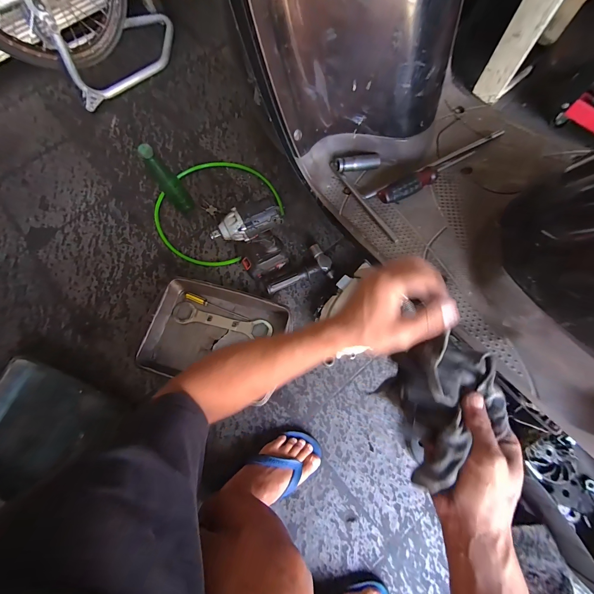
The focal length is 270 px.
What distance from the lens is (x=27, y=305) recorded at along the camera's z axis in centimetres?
75.0

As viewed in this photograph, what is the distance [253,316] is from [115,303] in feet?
1.249

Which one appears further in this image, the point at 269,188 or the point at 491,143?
the point at 269,188

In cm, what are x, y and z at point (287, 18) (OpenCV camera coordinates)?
(-1.2, -33.9, 32.9)

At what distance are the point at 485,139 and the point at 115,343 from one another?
93.9 centimetres

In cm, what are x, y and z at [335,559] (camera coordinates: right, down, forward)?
(7.8, 53.6, 55.3)

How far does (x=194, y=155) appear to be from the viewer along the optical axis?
869 millimetres

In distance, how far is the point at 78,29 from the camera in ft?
2.911

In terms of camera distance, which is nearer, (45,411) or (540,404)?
(540,404)

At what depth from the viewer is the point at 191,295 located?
72.0 cm

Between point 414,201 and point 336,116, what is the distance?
19.1 centimetres

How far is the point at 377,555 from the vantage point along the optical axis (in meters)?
0.552

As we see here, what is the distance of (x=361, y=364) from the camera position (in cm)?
66.4

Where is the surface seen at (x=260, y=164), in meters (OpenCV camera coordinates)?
(-0.113, -0.416, 0.848)

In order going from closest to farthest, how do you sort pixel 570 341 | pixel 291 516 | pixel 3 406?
pixel 570 341 → pixel 291 516 → pixel 3 406

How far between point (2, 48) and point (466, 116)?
4.446ft

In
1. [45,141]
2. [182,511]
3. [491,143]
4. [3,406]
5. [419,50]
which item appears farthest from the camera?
[45,141]

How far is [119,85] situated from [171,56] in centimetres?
21.6

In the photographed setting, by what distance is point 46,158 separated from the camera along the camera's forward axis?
878 mm

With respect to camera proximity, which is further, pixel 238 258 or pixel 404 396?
pixel 238 258

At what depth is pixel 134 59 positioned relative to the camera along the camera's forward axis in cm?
102.5

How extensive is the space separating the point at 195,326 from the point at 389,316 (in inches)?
22.26

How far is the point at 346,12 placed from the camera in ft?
1.092
